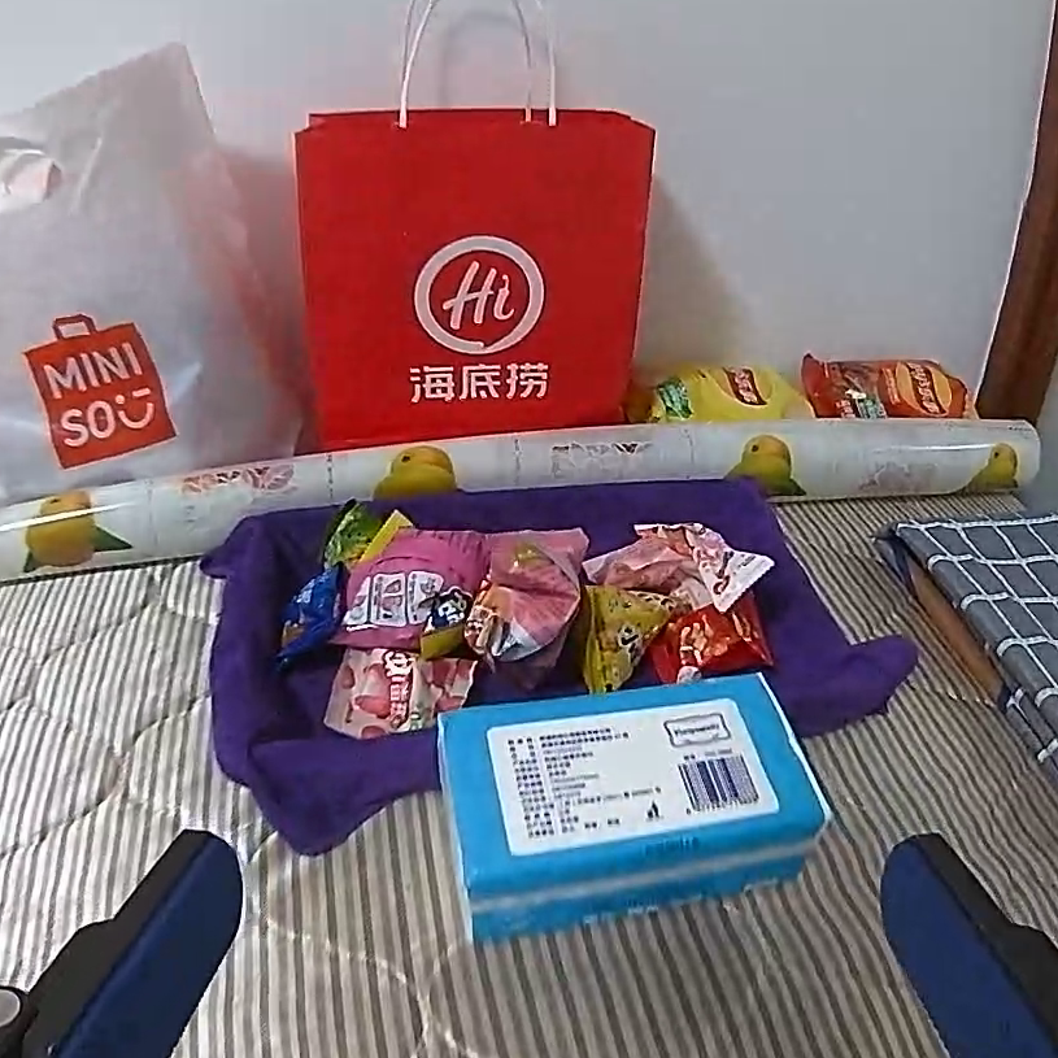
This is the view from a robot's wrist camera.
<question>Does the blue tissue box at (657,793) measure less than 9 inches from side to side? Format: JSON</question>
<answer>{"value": true}</answer>
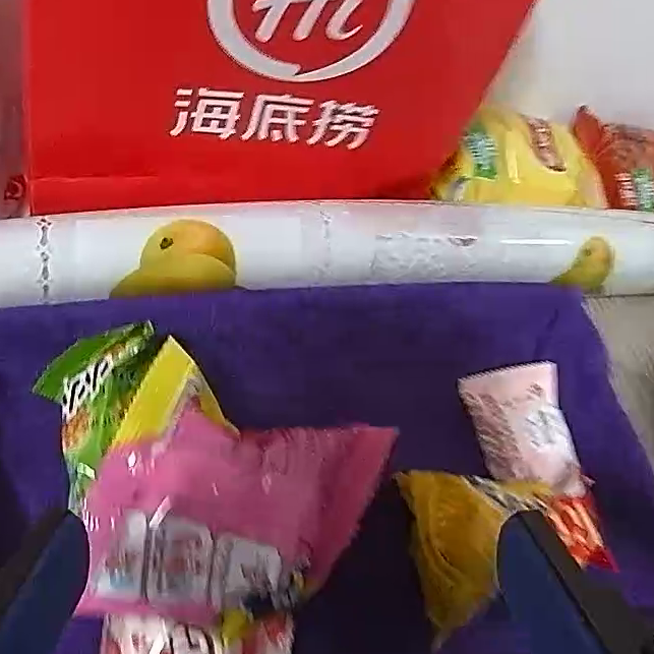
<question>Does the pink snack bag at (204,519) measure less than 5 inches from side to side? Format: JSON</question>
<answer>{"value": true}</answer>
